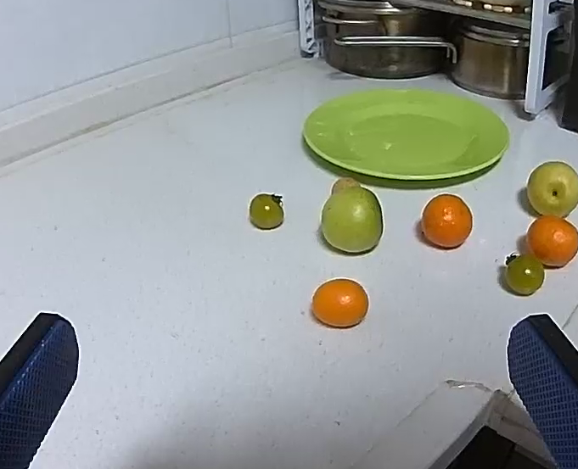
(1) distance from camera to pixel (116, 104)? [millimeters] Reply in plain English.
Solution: Its depth is about 647 mm.
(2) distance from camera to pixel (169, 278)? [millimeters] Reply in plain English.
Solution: Its depth is about 393 mm.
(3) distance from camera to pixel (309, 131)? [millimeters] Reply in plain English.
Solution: Its depth is about 546 mm.
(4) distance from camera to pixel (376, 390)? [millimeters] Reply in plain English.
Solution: Its depth is about 298 mm.
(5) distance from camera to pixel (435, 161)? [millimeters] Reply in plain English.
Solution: Its depth is about 506 mm.
